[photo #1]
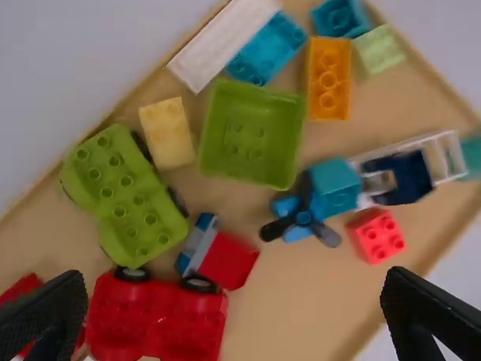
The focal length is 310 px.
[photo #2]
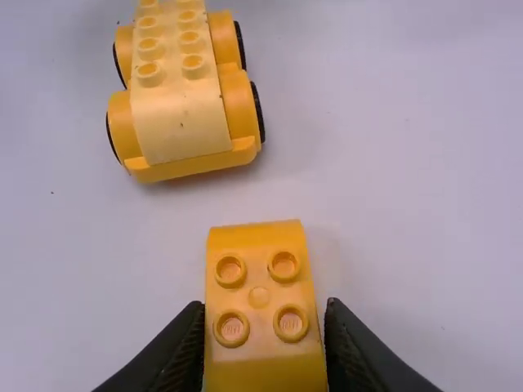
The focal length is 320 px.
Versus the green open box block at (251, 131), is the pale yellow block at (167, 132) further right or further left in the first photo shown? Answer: left
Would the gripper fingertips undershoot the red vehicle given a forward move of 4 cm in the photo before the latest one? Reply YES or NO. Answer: YES
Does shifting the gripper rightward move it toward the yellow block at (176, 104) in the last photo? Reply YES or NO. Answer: NO
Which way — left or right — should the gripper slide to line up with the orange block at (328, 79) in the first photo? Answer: right
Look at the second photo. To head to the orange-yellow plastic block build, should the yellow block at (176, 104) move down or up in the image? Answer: down
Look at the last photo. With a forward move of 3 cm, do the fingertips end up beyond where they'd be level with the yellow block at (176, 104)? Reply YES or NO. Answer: NO
